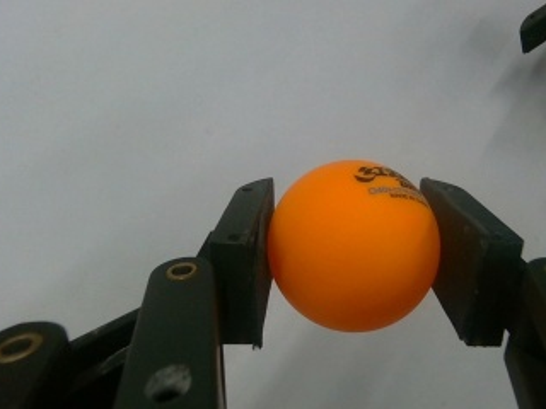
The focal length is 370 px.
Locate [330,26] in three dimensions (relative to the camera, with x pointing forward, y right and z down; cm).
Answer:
(26.6, 4.2, -13.0)

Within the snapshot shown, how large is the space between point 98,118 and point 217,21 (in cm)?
10.6

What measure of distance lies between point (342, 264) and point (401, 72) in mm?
218

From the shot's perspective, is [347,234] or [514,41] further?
[514,41]

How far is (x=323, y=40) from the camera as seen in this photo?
259 millimetres

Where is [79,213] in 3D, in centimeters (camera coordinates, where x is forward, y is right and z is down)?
(19.3, -9.5, 0.5)

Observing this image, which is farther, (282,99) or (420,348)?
(282,99)

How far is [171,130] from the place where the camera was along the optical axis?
0.714 ft

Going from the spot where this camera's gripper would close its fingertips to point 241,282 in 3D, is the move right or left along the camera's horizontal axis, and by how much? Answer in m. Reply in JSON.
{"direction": "left", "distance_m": 0.027}

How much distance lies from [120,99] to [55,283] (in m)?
0.108

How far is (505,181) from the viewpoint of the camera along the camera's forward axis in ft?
0.720

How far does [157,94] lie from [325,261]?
0.607ft

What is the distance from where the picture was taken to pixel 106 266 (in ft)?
0.600

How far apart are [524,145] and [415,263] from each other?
0.213m

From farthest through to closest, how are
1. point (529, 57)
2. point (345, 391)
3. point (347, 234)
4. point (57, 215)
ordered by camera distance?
point (529, 57), point (57, 215), point (345, 391), point (347, 234)

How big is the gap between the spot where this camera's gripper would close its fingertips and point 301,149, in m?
0.113

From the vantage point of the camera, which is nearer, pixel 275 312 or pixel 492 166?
pixel 275 312

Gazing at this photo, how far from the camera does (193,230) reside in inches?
7.58

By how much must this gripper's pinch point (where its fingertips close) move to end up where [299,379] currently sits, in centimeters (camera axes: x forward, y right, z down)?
(5.6, -0.9, 7.7)

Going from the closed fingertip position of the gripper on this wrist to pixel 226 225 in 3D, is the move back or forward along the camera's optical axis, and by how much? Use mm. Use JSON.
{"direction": "back", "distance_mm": 27}

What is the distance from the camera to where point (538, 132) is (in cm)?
23.9

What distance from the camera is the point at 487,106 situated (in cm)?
24.6

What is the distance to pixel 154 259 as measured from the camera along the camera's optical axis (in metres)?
0.185

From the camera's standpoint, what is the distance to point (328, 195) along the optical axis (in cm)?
8.4

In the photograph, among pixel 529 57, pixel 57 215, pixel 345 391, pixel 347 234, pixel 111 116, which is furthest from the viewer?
pixel 529 57

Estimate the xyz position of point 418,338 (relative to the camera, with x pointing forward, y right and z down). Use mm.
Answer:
(176, 72, 66)

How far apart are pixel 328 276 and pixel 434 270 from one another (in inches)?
1.04
